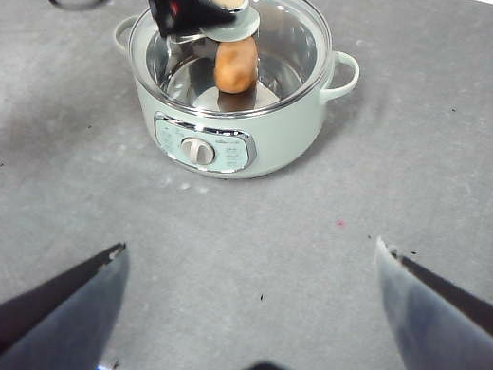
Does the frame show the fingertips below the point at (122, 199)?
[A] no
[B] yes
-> B
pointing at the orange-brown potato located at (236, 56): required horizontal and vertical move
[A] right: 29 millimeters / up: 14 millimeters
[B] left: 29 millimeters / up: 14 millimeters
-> B
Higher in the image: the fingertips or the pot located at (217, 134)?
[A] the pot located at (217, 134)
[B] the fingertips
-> A
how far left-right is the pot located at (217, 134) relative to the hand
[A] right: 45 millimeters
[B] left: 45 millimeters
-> B
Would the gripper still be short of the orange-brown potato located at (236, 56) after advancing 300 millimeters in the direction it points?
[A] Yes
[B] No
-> A
